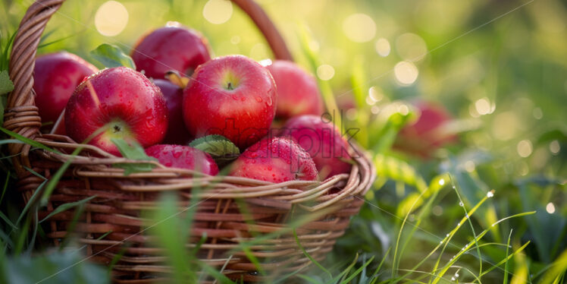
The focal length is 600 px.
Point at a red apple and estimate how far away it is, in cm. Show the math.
Position in the image: (117, 109)
Edges: (65, 110), (167, 109)
Size in the image = √((167 − 65)² + (110 − 109)²) = 102 px
Real size ≈ 6.6 cm
Depth = focal length × real size ÷ size in the image = 600 × 6.6 ÷ 102 = 38.8 cm
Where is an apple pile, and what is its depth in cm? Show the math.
Position in the image: (195, 109)
Edges: (36, 80), (345, 139)
Size in the image = √((345 − 36)² + (139 − 80)²) = 315 px
Real size ≈ 22.0 cm
Depth = focal length × real size ÷ size in the image = 600 × 22.0 ÷ 315 = 41.9 cm
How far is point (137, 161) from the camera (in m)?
0.344
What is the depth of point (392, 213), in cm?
51.8
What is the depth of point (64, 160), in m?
0.352
